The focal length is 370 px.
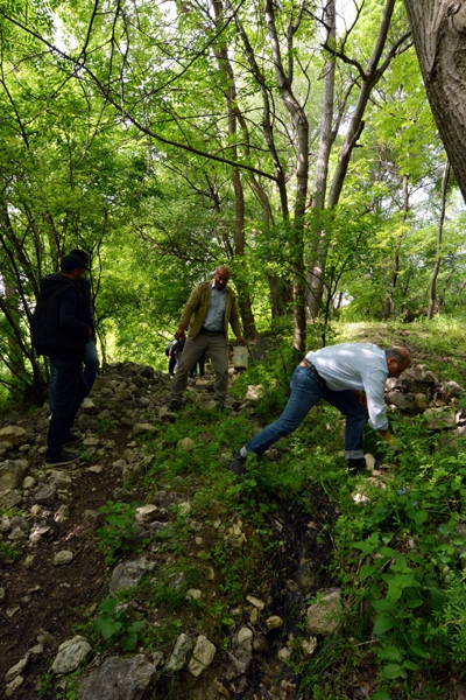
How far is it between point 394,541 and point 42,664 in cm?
239

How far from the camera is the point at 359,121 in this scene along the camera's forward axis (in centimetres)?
564

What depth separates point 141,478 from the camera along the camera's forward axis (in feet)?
12.3

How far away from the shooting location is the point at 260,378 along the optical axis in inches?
271

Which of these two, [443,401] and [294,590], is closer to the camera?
[294,590]

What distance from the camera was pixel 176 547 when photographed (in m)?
2.80

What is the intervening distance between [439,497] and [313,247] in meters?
3.32

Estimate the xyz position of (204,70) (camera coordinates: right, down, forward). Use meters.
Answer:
(-0.48, -4.67, 6.23)

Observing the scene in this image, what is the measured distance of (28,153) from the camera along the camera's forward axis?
4.39 metres

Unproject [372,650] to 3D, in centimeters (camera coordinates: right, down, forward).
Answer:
(80, 172, 214)

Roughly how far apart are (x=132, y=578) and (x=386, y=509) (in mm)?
1891

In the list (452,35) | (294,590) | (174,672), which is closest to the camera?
(452,35)

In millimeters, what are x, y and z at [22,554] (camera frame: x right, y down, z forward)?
(-1581, 1538, 2803)

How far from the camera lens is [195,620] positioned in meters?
2.37

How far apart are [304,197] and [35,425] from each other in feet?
15.2

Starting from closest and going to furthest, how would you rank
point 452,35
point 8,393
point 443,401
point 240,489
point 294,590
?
point 452,35 < point 294,590 < point 240,489 < point 443,401 < point 8,393

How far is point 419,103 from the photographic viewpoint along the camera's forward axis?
6492 millimetres

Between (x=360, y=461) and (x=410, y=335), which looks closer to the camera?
(x=360, y=461)

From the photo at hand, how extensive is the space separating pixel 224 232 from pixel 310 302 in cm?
414

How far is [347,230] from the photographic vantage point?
4.55 m

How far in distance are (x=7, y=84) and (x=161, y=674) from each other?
846 centimetres

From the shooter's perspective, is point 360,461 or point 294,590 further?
point 360,461

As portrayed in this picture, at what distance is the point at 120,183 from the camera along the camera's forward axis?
6.26 m
